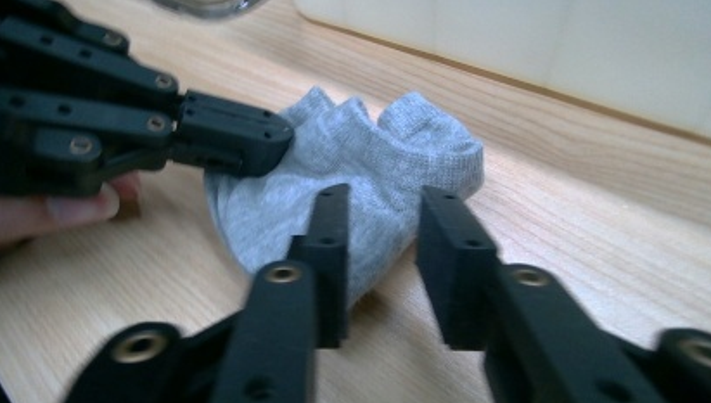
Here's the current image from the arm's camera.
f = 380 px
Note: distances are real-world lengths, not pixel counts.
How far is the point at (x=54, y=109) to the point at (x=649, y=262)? 19.1 centimeters.
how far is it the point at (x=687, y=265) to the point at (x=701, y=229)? 1.7 centimeters.
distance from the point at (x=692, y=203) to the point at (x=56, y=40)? 22.4 centimeters.
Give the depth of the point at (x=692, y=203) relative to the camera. 13.5 centimeters.
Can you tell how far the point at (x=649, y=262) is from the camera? 12.4 centimeters.
